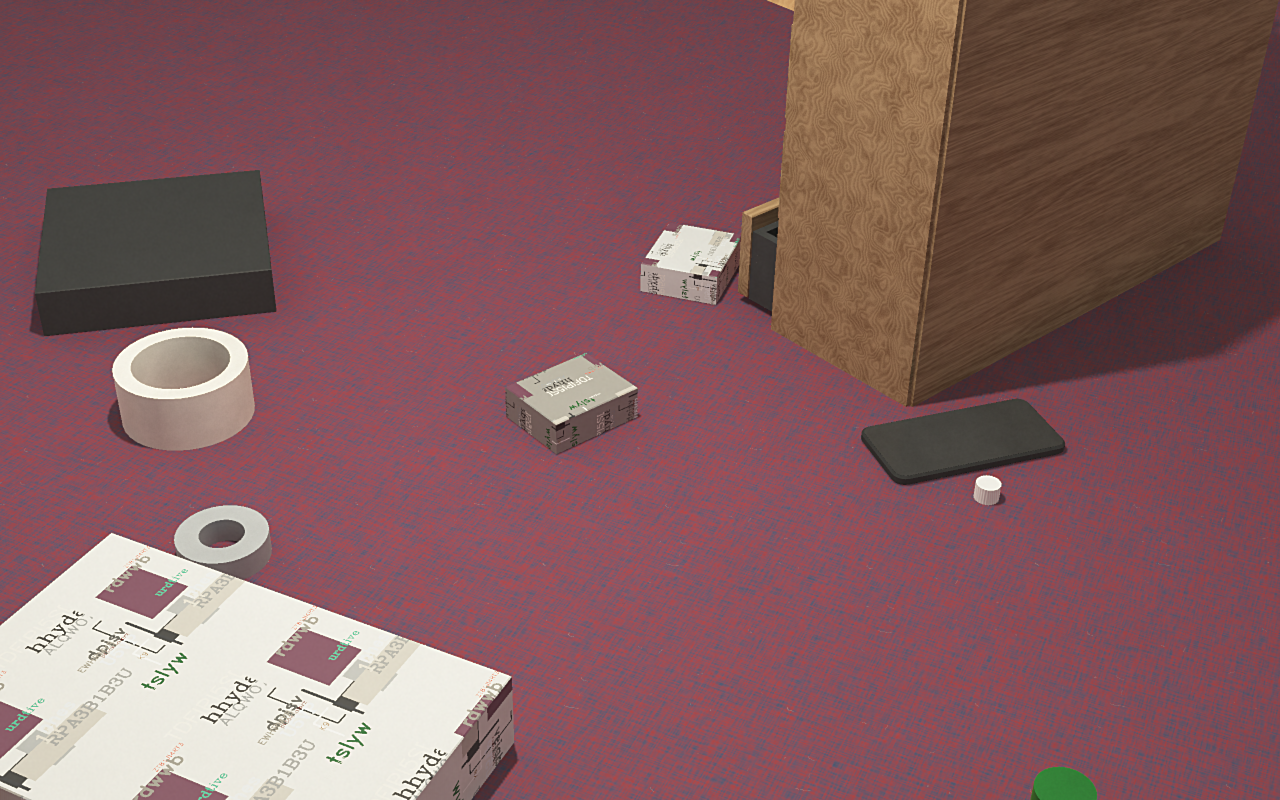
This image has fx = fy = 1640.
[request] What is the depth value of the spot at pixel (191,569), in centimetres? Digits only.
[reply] 106.4
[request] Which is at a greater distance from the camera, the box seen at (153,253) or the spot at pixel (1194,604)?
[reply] box seen at (153,253)
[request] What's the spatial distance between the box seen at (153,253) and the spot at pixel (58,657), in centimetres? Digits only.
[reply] 53.0
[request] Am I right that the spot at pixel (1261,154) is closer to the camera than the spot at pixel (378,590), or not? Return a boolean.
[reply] false
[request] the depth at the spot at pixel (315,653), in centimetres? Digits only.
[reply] 100.1
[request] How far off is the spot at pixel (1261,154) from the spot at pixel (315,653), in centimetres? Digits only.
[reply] 120.6
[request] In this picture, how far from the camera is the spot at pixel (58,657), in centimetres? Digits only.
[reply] 99.4
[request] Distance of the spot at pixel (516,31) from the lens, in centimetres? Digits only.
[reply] 199.2
